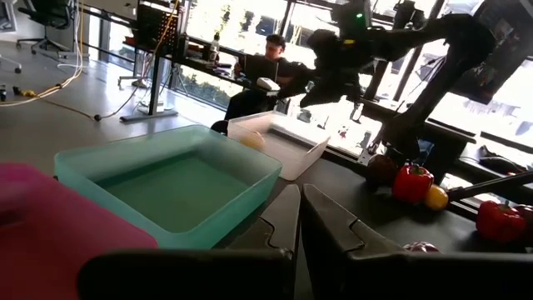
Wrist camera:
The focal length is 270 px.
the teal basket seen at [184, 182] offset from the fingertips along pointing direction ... 0.288m
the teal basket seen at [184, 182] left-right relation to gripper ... Left
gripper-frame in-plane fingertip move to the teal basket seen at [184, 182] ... Left: 0.145m; down: 0.134m
